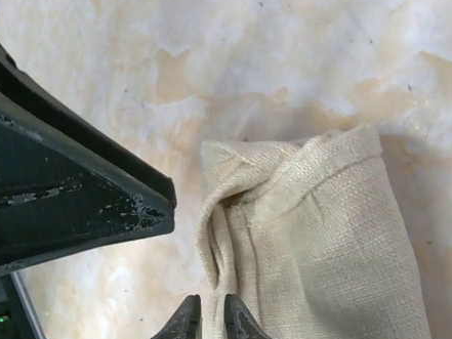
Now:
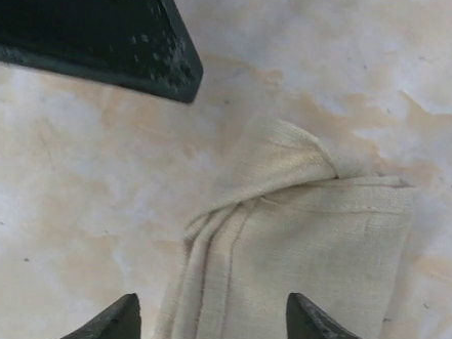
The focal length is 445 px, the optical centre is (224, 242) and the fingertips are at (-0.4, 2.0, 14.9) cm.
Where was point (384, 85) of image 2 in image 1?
[398, 55]
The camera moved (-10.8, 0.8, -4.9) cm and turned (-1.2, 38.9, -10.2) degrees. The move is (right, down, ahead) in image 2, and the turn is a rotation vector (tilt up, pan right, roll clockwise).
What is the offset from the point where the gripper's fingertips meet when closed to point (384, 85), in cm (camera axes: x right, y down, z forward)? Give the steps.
In image 1: (398, 55)
Lens distortion: small
Corrected for the turn = (398, 55) rotated by (1.2, -38.9, 10.2) degrees = (116, 58)
Parallax in x = 116 - 384 = -268 px
Pixels from centre = 116 - 224 = -108 px
Depth = (focal length * move right - pixels from centre * move ahead) / parallax = (445 * (-10.8) - (-108) * (-4.9)) / (-268) = (-4806 - 529.2) / (-268) = -5335.2 / (-268) = 19.9 cm
Right of the camera = (x - centre x) * depth / focal length = (384 - 224) * 19.9 / 445 = 7.2 cm
Down from the camera = (y - centre y) * depth / focal length = (85 - 242) * 19.9 / 445 = -7.0 cm
Offset = (right, down, depth) - fingertips = (7.2, -7.0, 19.9) - (-0.4, 2.0, 14.9) = (7.6, -9.0, 5.0) cm
Would the fingertips close on that exact spot? no
